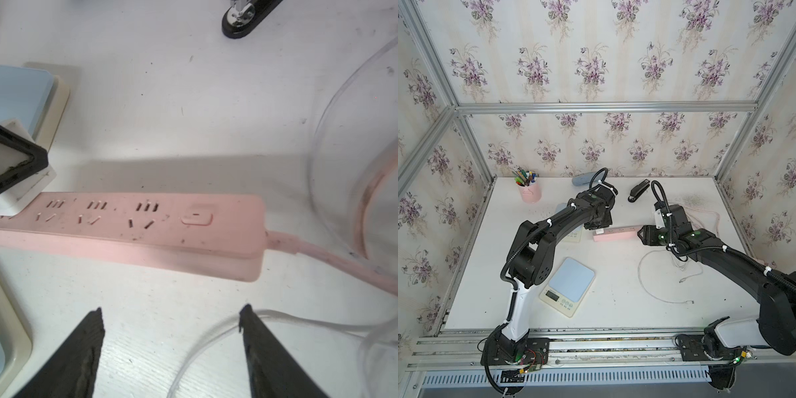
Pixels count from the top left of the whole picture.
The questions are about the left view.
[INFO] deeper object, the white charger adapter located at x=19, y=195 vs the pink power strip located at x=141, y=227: The white charger adapter.
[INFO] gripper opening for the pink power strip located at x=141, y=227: 5 cm.
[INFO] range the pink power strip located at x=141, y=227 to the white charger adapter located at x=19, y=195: 11 cm.
